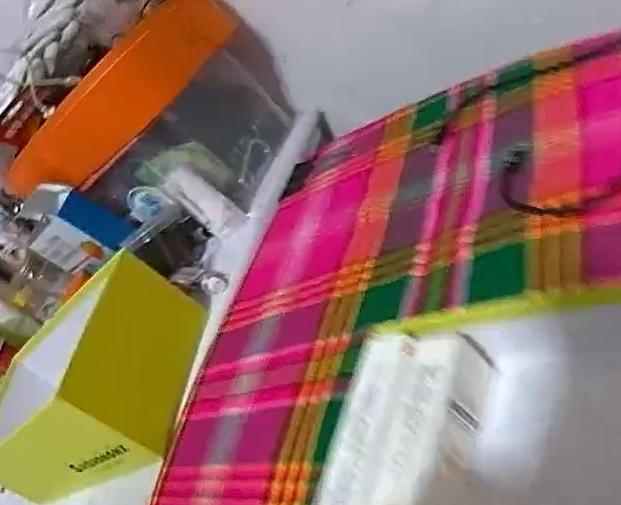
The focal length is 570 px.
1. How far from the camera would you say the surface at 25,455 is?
43.5 cm.
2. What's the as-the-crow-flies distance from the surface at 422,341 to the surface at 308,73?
51.7 cm.
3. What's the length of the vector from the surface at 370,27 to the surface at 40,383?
54.2 cm.
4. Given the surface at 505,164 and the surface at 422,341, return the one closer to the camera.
The surface at 422,341.
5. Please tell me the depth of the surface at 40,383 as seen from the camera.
60.8 cm.
